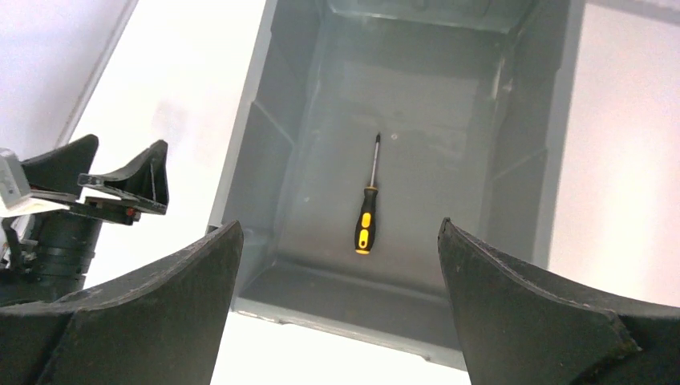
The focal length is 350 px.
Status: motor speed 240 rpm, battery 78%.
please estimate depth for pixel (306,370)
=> Roughly 43.8 centimeters from the viewpoint.
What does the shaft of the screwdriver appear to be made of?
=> Metal
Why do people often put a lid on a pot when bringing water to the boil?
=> A lid traps heat and steam, so the water boils sooner.
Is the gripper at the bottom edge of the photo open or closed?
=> The gripper is open.
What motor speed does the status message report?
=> 240 rpm
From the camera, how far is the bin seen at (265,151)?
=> It's roughly 37.4 centimeters from the lens.
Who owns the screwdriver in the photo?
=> I can't tell from the photo who owns the screwdriver.
